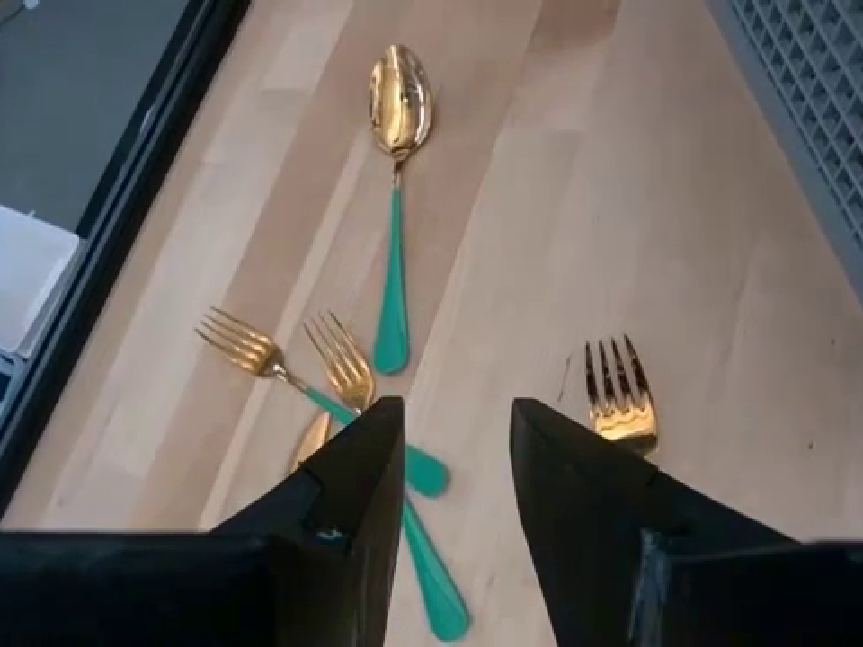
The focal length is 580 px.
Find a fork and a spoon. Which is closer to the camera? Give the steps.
Fork: pixel (622, 412), depth ≈ 25.2 cm
Spoon: pixel (398, 87), depth ≈ 35.0 cm
Depths: 25.2 < 35.0
Answer: fork
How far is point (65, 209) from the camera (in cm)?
181.7
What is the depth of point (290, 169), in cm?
38.9
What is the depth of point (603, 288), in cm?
29.0
